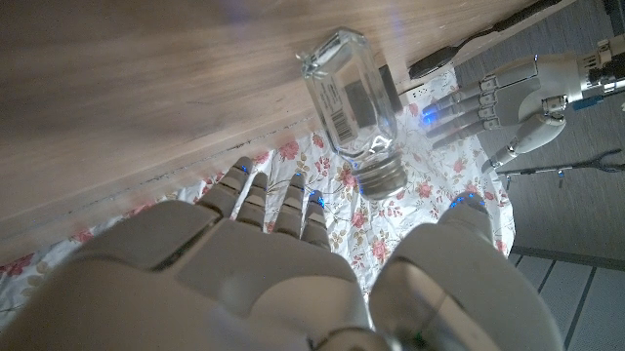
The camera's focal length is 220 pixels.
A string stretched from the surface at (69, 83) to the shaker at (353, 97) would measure 12.2 cm.
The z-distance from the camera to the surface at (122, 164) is 17.3 cm.
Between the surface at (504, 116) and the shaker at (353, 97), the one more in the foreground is the shaker at (353, 97).
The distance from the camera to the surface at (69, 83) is 7.5 cm.
